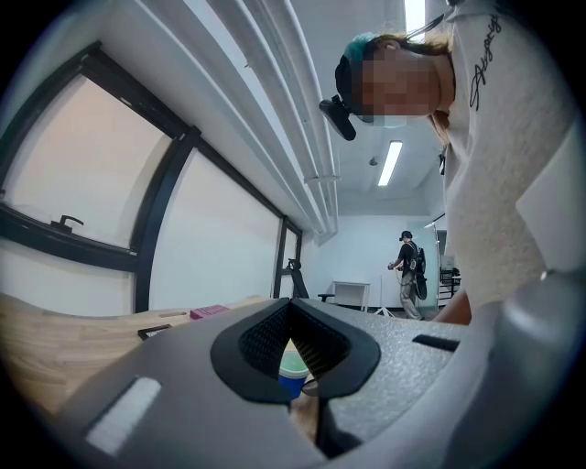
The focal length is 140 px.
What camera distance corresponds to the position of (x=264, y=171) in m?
1.166

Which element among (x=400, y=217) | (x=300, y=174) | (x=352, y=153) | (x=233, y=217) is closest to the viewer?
(x=233, y=217)

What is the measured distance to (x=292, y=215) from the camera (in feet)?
7.160

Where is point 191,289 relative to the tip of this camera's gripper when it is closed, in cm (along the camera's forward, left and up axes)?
(70.2, 71.0, -36.5)

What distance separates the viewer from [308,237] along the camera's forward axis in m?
2.936

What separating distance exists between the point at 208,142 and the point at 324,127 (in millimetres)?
874

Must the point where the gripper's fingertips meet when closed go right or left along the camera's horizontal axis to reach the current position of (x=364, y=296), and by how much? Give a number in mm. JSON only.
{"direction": "right", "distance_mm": 1738}

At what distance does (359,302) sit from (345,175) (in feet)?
10.487

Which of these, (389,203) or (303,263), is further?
(389,203)

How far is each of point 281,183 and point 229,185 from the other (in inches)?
21.20

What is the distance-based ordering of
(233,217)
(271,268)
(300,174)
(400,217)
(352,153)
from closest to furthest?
(233,217)
(300,174)
(271,268)
(352,153)
(400,217)

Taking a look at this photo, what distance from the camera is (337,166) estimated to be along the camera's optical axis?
2.890 meters

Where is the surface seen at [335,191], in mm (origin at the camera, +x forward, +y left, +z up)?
(1791, -610, 524)

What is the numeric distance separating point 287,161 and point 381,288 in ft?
11.354

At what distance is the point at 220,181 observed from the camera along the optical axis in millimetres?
1061

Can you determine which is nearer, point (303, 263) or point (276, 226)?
point (276, 226)

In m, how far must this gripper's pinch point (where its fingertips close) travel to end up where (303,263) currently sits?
2.789

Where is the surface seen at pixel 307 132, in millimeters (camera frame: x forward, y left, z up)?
(1968, -268, 1602)

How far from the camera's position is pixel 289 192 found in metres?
1.672

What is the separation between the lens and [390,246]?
121.18 inches

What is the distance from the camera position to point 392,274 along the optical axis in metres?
2.873

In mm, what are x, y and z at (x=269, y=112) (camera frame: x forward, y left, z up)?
(814, 153, 858)

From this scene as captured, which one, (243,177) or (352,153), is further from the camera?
(352,153)

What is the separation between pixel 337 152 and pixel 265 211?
6.483 ft

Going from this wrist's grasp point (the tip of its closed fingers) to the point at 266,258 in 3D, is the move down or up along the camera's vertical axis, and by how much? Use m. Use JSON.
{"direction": "down", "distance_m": 0.328}

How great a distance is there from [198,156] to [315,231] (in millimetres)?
2668

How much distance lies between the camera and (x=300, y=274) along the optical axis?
1971 millimetres
